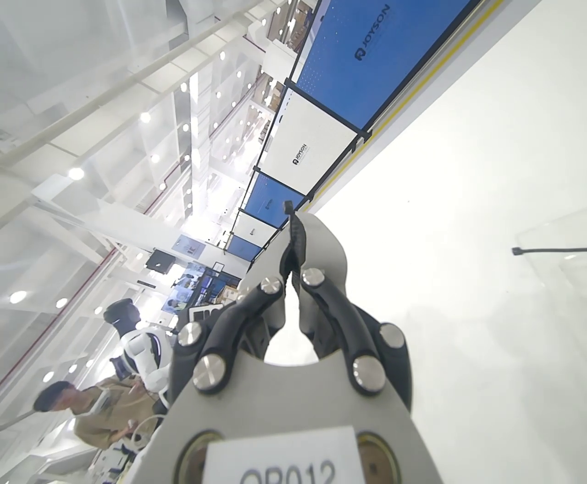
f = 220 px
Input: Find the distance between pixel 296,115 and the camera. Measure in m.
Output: It's 2.46 m away.
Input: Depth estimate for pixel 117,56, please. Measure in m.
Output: I'd estimate 5.47 m.
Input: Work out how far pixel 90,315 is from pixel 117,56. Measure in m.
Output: Approximately 8.20 m.
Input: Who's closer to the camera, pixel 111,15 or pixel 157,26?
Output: Pretty sure it's pixel 111,15.
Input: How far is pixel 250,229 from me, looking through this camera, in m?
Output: About 4.69 m.
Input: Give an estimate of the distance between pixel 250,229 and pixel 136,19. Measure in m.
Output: Close to 6.56 m.
